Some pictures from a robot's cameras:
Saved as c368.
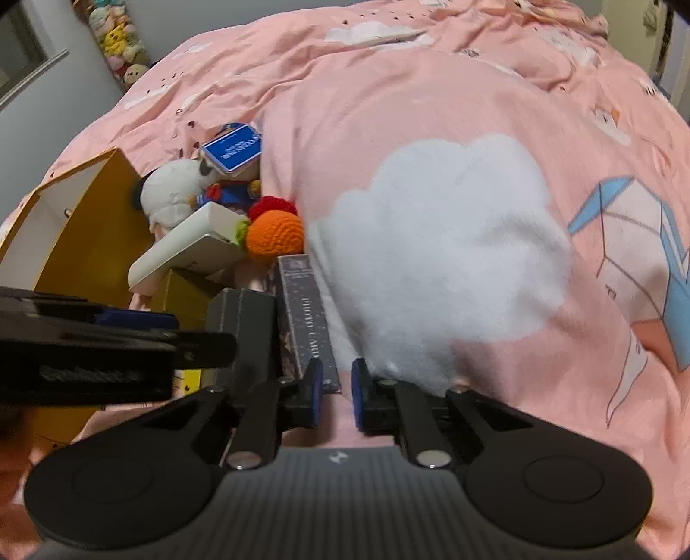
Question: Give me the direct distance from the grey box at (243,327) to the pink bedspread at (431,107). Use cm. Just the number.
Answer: 16.0

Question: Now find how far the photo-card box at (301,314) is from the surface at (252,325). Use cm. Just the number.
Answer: 3.2

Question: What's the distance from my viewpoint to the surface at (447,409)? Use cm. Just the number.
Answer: 8.6

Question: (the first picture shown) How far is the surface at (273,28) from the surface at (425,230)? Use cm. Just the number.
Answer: 67.9

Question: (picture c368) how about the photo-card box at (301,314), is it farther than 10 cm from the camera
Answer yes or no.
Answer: Yes.

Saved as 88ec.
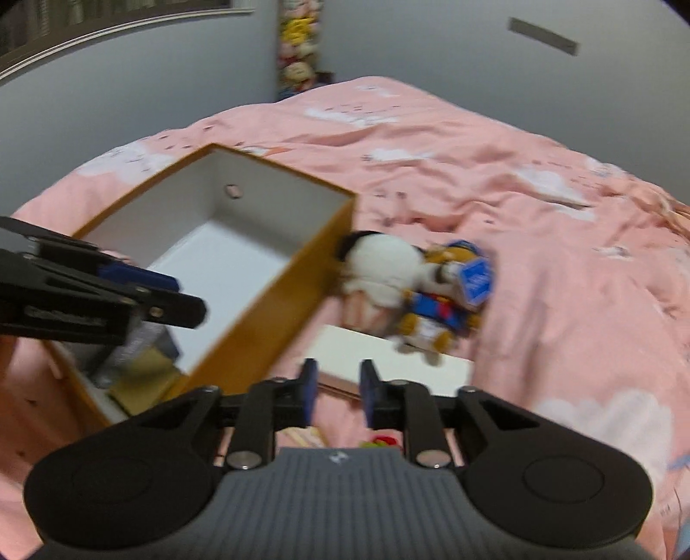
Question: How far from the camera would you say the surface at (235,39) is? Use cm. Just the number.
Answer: 138.9

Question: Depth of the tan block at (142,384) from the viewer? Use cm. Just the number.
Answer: 22.4

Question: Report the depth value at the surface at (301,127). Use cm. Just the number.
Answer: 64.5

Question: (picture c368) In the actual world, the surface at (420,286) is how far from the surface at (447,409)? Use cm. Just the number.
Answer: 4.6

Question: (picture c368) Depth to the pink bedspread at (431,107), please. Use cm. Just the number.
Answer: 14.4

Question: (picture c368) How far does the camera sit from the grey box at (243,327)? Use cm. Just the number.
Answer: 18.1

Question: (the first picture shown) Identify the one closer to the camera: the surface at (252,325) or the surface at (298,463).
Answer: surface at (298,463)

